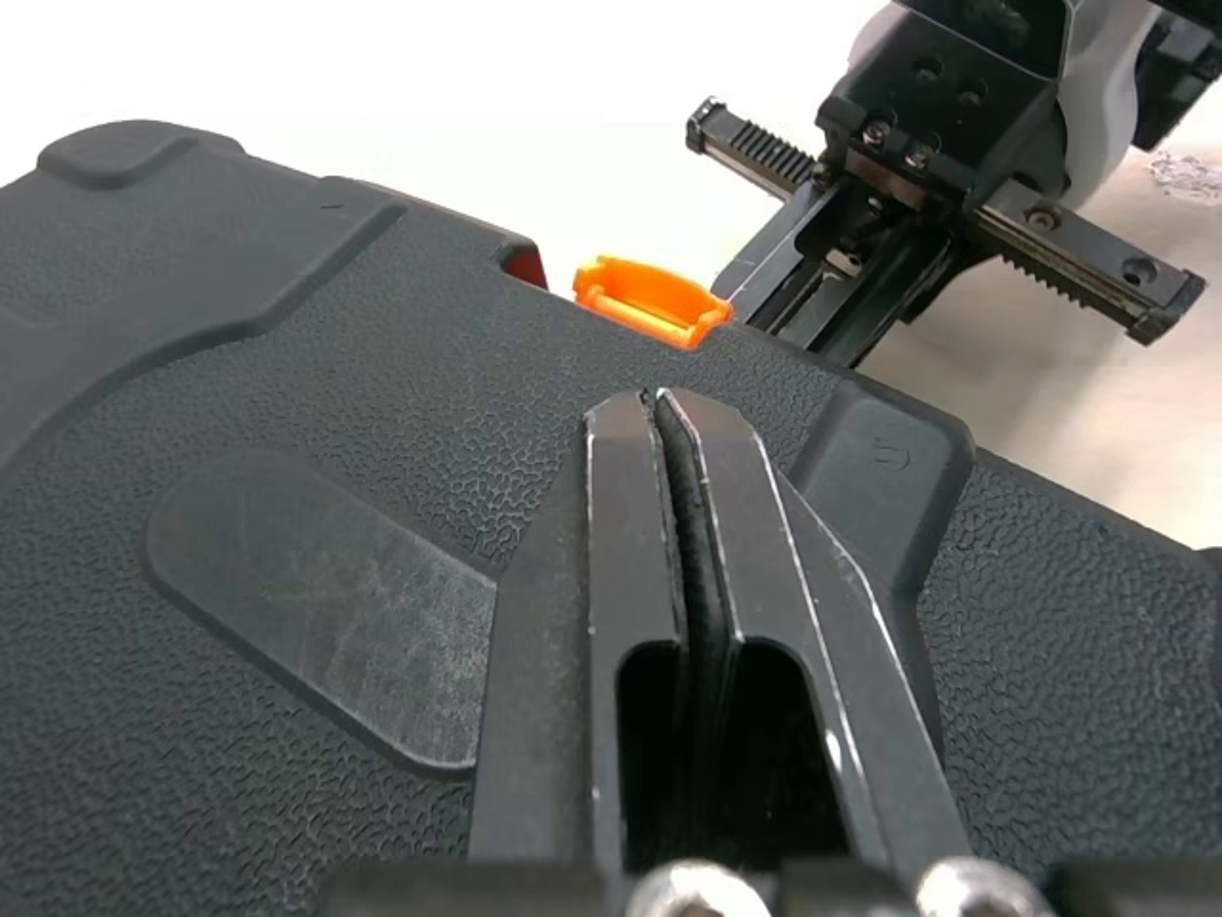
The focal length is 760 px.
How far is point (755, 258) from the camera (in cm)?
16.3
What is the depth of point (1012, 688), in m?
0.100
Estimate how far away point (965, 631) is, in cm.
10.5
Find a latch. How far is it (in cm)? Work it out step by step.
Pixel: (648, 295)
Opposite edges: (577, 270), (717, 326)
Apparent size = sqrt((717 - 577)^2 + (326 - 270)^2) = 151 px
Real size ≈ 2.9 cm
Distance = focal length * real size / apparent size = 760 * 2.9 / 151 = 14.6 cm
